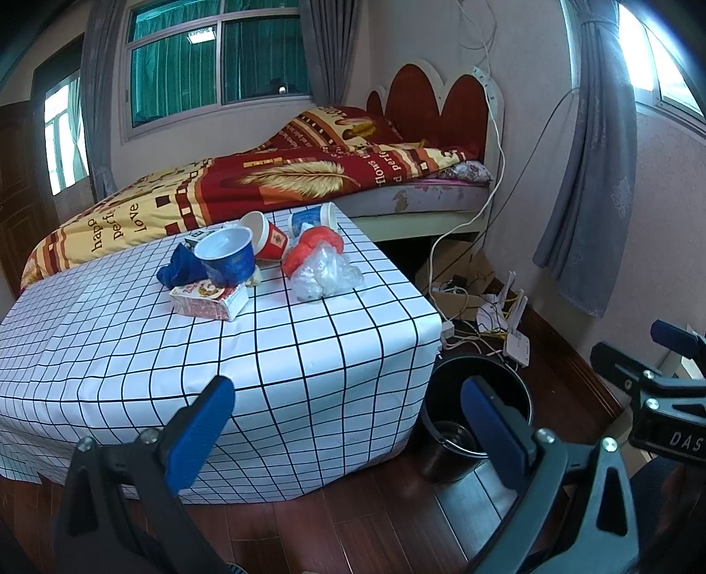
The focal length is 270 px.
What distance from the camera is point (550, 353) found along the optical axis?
77.5 cm

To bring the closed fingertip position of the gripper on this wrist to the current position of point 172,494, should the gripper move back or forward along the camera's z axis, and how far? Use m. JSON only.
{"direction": "back", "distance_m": 0.086}

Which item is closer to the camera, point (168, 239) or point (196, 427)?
point (196, 427)

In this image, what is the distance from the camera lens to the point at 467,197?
35.93 inches

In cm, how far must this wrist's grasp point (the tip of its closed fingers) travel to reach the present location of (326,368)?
15.8

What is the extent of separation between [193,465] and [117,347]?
13.72 inches

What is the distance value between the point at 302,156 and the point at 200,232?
637 millimetres

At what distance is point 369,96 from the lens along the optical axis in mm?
1673

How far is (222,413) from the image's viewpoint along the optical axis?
9.5cm

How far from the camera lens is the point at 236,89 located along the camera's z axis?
153.5cm

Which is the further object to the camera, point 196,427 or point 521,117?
point 521,117

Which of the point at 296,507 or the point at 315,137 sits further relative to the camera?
the point at 315,137

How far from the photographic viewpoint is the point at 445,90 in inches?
37.25

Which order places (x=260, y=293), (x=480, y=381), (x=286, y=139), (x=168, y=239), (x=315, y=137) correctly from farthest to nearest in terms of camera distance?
(x=286, y=139), (x=315, y=137), (x=168, y=239), (x=260, y=293), (x=480, y=381)

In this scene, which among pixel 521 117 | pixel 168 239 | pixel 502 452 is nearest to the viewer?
pixel 502 452

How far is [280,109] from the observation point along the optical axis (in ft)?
5.563

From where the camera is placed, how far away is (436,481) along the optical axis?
1.645ft

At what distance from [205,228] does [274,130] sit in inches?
64.52

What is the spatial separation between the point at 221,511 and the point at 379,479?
0.387 m

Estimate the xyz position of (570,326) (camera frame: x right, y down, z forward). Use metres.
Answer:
(0.819, 0.090, 0.720)

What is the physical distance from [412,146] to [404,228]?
49.1 centimetres

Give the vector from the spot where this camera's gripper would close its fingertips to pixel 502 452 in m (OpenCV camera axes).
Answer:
(0.053, 0.016, -0.062)

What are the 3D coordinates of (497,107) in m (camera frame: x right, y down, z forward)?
(0.603, -0.763, 0.730)

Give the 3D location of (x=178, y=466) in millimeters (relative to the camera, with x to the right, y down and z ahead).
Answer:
(-51, 51, 60)

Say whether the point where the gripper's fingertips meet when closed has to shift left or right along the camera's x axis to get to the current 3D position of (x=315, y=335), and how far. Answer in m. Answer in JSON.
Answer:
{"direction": "left", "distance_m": 0.033}

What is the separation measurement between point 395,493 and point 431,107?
1.593m

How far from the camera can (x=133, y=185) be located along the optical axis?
4.037 ft
